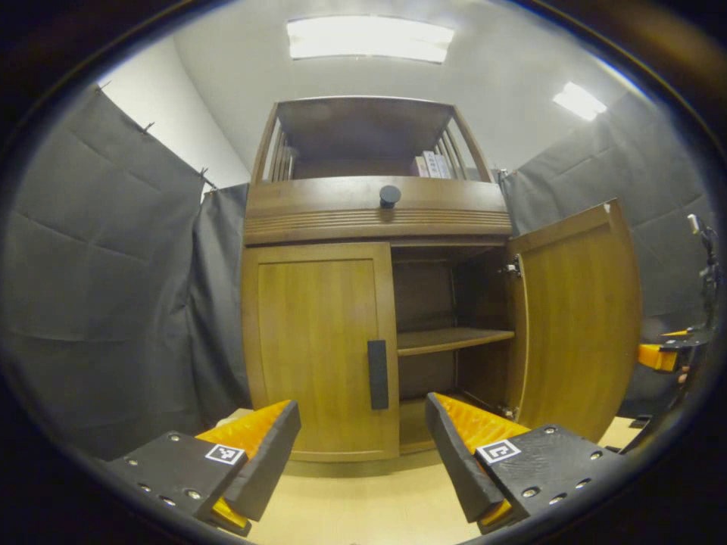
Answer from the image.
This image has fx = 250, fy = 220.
From where the picture was taken, point (252,440) is about 8.6 centimeters away.
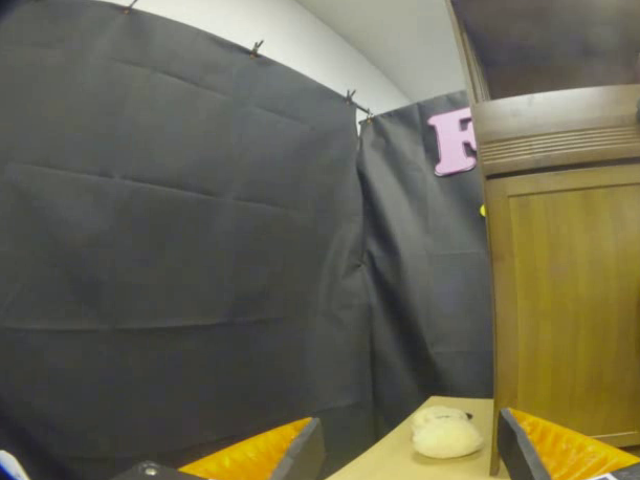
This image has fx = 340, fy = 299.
From where the picture was taken, point (525,334) is about 40.1 centimeters away.
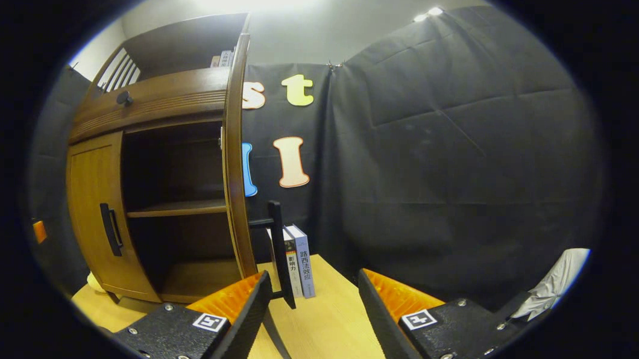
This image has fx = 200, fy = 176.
From where the picture was taken, point (387,126) is about 75.4 centimeters away.
